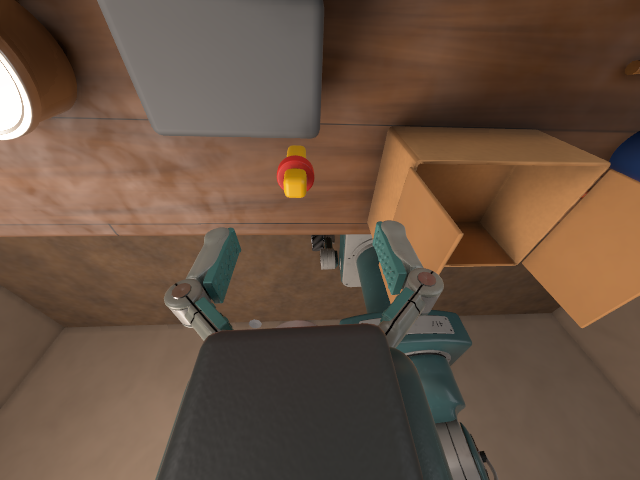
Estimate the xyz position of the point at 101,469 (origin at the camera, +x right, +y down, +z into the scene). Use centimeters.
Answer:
(-127.8, 134.3, 135.0)

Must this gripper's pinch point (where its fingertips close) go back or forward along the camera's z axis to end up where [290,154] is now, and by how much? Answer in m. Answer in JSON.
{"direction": "forward", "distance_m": 0.053}

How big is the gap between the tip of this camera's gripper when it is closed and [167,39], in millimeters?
162

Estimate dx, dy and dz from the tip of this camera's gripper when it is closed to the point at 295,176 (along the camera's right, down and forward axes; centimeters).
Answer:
(-0.9, -3.8, 2.8)

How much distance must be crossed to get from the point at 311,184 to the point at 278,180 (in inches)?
0.91

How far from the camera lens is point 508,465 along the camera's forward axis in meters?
1.43

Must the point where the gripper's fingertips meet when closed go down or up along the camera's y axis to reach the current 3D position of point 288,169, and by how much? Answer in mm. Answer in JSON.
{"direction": "up", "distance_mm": 45}

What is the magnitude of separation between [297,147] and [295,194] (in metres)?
0.05

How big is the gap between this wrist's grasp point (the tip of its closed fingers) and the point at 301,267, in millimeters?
1477

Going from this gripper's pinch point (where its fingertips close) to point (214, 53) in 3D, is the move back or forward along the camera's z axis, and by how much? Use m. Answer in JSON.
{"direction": "forward", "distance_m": 0.037}

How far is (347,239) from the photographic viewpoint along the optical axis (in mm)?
791

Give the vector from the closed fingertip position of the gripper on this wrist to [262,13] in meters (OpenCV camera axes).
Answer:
(-0.029, -0.140, 0.025)

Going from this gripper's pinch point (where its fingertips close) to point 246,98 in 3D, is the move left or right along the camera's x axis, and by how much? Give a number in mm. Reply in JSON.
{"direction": "left", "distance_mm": 49}

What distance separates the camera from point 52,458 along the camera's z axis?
1.38 meters

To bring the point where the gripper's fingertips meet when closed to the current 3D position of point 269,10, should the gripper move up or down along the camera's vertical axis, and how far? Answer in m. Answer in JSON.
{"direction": "up", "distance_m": 0.141}

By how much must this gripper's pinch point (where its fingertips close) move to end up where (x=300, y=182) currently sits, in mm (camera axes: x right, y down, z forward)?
(-5, -34, 27)

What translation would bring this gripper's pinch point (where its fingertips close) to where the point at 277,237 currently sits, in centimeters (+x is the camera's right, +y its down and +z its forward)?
(-24.7, -1.2, 126.1)

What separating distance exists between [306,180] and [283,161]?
0.071ft

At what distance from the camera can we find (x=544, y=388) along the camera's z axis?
1.75m

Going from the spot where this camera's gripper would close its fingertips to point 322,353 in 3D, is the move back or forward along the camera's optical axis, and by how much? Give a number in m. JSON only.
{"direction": "back", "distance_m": 0.084}
